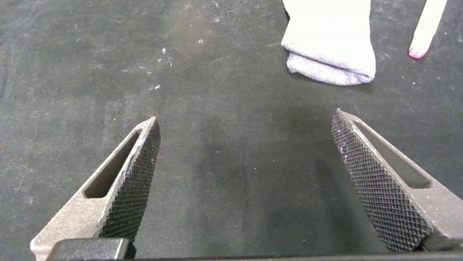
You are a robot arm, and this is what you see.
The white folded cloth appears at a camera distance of 21 cm.
